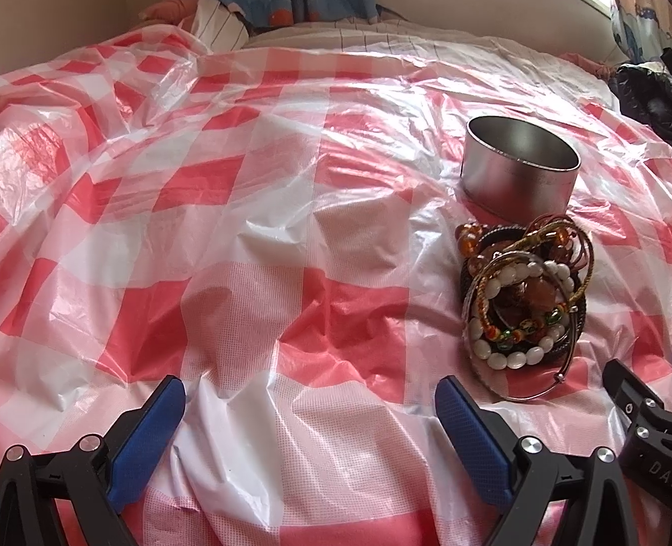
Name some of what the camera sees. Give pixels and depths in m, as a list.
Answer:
- round open metal tin [518,165]: 0.171 m
- checked sheet [159,215]: 0.175 m

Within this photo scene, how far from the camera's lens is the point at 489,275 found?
13.2 cm

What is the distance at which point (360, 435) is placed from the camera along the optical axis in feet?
0.32

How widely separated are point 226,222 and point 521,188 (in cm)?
19.0

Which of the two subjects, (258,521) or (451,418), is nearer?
(258,521)

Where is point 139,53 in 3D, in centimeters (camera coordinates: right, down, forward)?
(-32.1, -38.8, 35.0)

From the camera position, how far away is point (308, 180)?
165mm

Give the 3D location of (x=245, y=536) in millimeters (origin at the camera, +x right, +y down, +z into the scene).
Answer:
(-26, 82, 67)

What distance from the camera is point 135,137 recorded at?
300 millimetres

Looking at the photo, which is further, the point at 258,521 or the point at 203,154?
the point at 203,154

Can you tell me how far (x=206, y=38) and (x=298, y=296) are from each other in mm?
654

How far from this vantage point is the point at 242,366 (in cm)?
11.5

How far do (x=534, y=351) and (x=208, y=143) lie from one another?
0.27 metres

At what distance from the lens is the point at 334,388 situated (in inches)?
4.46

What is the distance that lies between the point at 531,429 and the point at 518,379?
2.7 centimetres

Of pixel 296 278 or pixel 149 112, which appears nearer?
pixel 296 278

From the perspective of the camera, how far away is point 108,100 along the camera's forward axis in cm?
26.9

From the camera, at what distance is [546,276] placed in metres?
0.13
